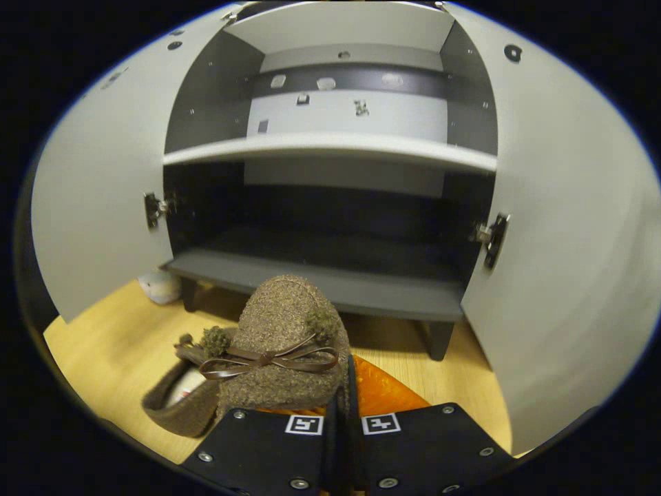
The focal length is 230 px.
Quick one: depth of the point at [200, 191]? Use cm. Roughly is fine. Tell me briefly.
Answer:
Close to 36 cm.
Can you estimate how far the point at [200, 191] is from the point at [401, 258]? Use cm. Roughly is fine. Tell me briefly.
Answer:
Best guess: 41 cm.
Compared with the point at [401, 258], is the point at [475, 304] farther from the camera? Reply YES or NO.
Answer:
NO.
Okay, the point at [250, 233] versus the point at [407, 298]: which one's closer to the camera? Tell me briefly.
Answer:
Looks like the point at [407, 298].
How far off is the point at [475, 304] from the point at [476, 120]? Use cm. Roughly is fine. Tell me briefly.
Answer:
Close to 36 cm.
